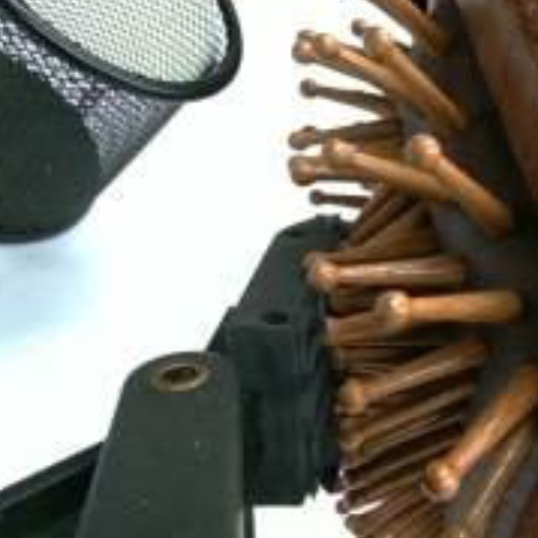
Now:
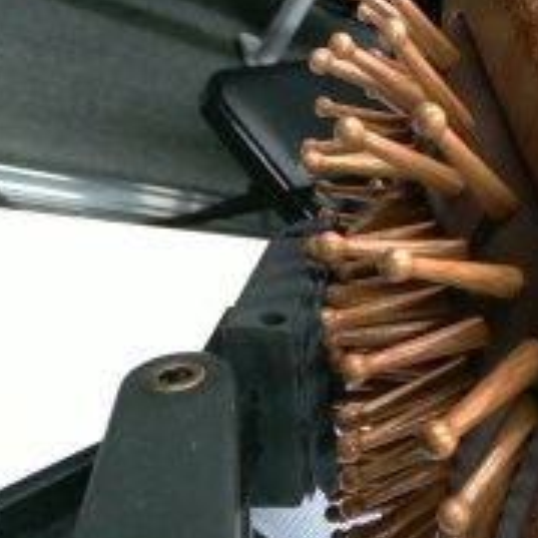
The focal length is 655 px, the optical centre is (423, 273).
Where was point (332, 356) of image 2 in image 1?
on the gripper
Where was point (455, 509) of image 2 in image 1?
moved
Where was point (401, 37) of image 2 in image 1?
moved
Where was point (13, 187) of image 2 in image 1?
out of view
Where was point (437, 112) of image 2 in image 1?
moved
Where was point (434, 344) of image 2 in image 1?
moved
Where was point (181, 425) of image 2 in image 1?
on the gripper
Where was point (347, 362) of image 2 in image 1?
moved
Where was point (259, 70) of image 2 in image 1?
out of view
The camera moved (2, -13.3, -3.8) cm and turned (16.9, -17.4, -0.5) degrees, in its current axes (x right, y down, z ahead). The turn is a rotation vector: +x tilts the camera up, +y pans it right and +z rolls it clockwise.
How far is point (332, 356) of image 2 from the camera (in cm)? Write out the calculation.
Same point in image 1: it moves with the camera, so can't triangulate
Depth ≈ 8.9 cm
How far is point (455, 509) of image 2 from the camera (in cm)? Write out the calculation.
Same point in image 1: it moved, so can't triangulate
Depth ≈ 7.2 cm
